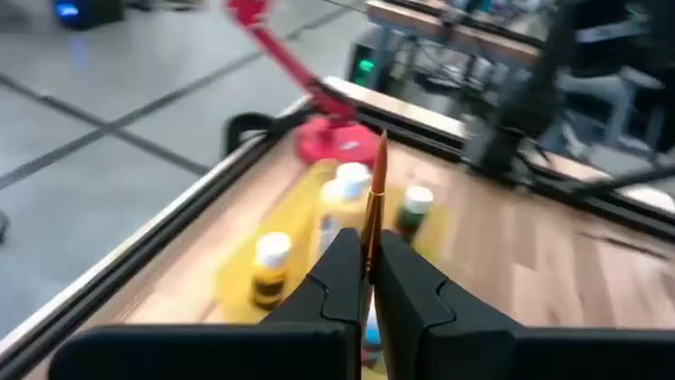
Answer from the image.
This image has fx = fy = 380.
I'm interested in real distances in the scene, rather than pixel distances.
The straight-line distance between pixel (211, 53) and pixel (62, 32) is 104 centimetres.
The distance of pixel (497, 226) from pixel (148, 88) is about 234 centimetres.
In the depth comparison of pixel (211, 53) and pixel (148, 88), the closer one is pixel (148, 88).
